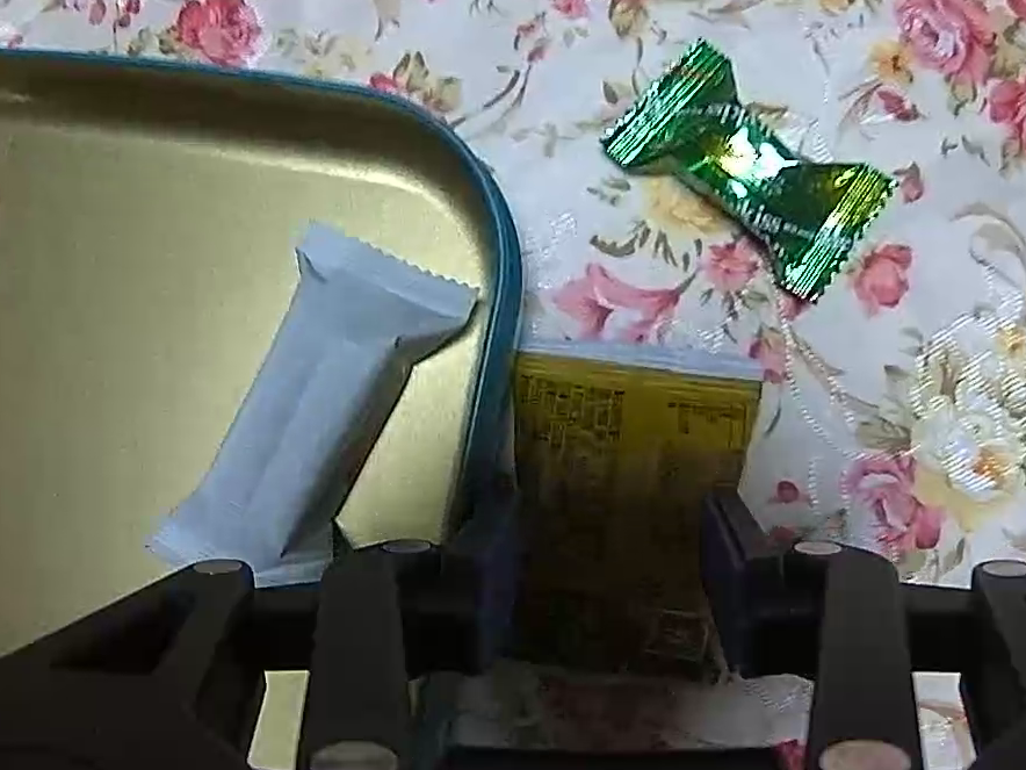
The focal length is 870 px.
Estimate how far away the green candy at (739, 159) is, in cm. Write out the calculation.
Physical size: about 5.7 cm
Edges: (646, 90), (852, 244)
Size in pixels = sqrt((852 - 646)^2 + (244 - 90)^2) = 257 px
Depth = focal length * physical size / size in pixels = 870 * 5.7 / 257 = 19.3 cm
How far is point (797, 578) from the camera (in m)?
0.102
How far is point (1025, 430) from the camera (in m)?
0.188
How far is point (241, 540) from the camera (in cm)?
15.5
